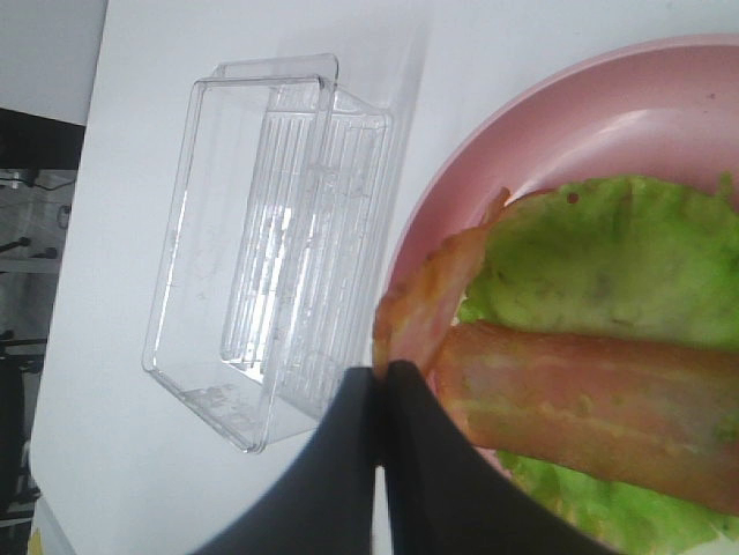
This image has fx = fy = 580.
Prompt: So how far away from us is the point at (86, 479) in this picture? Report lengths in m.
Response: 0.541 meters

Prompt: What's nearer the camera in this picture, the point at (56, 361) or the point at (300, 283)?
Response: The point at (300, 283)

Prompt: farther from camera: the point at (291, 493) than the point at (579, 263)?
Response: No

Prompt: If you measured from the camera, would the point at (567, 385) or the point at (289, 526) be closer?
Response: The point at (289, 526)

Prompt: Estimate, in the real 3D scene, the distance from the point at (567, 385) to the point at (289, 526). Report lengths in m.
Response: 0.146 meters

